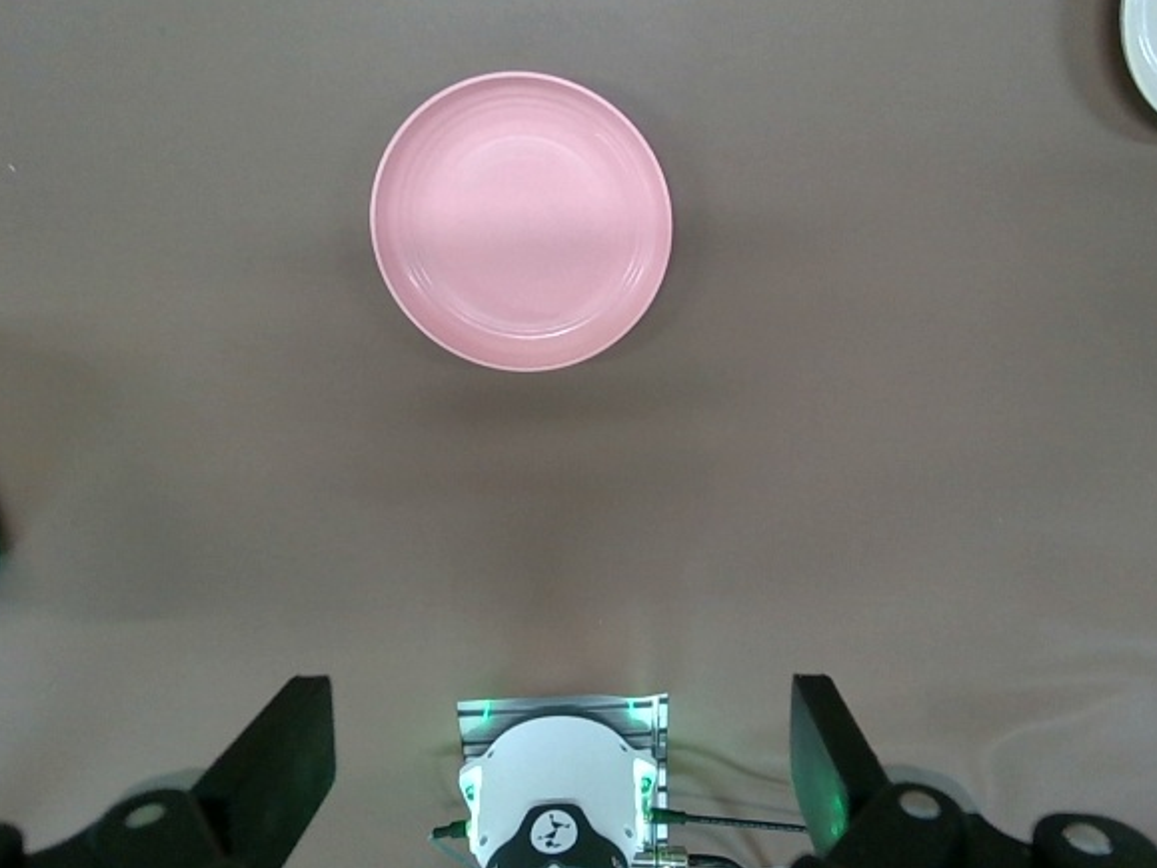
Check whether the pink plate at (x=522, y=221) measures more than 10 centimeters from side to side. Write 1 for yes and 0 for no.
1
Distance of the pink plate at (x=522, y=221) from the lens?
About 20.9 inches from the camera.
